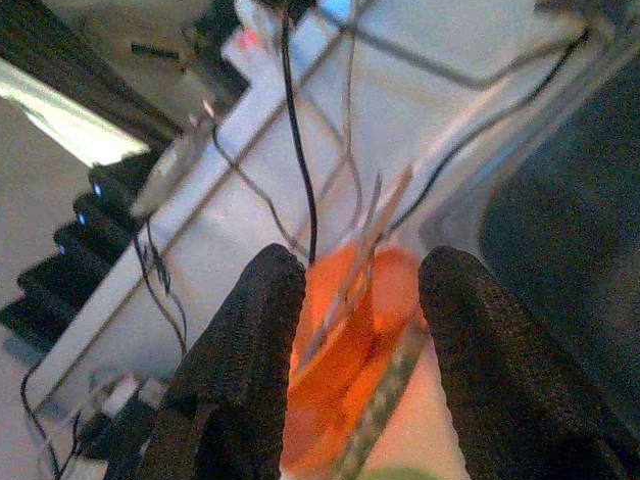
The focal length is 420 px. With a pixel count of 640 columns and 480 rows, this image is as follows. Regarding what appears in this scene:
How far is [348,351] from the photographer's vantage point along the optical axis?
313 mm

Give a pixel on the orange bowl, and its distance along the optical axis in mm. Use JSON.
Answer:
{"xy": [347, 341], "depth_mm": 303}

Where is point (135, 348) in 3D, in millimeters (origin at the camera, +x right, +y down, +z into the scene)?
(-271, 160, 601)

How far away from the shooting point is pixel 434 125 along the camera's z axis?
1.535 feet

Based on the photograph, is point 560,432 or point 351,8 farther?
point 351,8

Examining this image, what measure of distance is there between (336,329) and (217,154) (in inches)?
11.03

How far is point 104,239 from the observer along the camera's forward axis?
1.982ft

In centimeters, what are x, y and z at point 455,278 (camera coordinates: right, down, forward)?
(2.9, 0.8, 8.7)

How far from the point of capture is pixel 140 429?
0.52 metres

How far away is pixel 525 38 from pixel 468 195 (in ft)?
0.62

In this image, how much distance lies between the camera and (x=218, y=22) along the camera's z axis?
0.49m

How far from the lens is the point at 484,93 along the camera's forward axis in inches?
17.70

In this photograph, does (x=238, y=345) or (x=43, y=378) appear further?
(x=43, y=378)

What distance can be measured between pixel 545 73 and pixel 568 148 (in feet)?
0.35

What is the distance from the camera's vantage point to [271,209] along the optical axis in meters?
0.51

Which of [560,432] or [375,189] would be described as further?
[375,189]

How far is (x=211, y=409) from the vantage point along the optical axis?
60 millimetres

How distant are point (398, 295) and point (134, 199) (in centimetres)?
39.7
